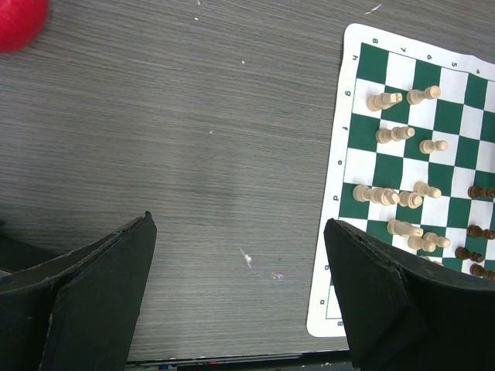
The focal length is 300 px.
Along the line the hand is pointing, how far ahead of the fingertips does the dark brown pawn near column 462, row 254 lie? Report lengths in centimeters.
Around 8.8cm forward.
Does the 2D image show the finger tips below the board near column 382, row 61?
Yes.
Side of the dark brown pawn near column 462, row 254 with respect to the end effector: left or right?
Should be right.
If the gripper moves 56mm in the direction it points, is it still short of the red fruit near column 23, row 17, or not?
yes
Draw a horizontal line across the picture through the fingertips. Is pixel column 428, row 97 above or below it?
Pixel column 428, row 97 appears above the fingertips in the picture.
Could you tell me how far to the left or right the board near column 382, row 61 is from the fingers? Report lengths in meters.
Around 0.150m right.
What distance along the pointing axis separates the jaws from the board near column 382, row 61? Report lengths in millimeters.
The board near column 382, row 61: 229mm.
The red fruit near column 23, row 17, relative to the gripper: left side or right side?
Left for the red fruit near column 23, row 17.
